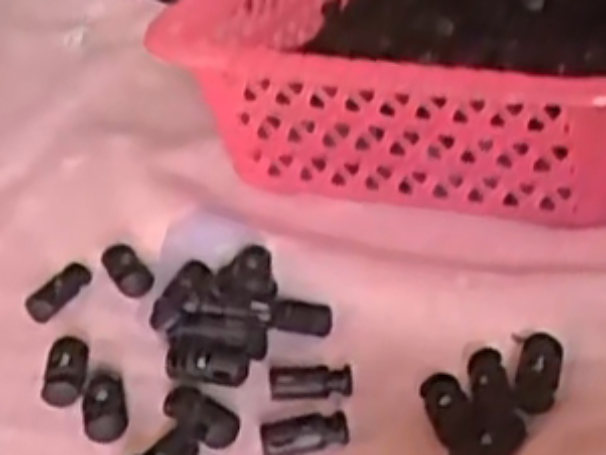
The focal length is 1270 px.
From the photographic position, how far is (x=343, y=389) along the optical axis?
419 millimetres

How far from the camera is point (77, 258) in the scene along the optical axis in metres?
0.513

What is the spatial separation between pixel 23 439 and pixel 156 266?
0.103m

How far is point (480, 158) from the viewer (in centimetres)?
47.2

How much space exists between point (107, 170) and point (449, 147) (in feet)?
0.569

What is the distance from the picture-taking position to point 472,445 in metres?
0.380

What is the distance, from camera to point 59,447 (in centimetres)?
41.9

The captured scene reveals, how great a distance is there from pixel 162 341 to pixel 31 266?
0.281ft

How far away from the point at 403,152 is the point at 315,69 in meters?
0.050

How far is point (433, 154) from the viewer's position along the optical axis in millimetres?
482

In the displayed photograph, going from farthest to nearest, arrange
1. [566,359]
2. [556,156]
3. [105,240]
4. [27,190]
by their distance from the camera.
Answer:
[27,190]
[105,240]
[556,156]
[566,359]

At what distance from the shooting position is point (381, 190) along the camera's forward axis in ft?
1.663

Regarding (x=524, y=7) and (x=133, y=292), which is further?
(x=524, y=7)

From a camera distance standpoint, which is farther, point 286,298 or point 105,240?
point 105,240

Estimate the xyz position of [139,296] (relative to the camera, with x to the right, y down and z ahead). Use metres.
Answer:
(-0.060, 0.026, 0.485)

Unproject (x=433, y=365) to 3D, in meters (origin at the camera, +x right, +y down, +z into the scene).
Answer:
(0.045, 0.047, 0.433)

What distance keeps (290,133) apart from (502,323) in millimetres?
124

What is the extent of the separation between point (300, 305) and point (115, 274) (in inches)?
3.13

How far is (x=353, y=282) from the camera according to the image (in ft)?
1.530

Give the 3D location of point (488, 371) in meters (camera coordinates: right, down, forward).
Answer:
(0.060, 0.046, 0.406)

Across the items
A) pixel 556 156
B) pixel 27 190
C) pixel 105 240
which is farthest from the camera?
pixel 27 190

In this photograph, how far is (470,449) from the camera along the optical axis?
1.246 ft
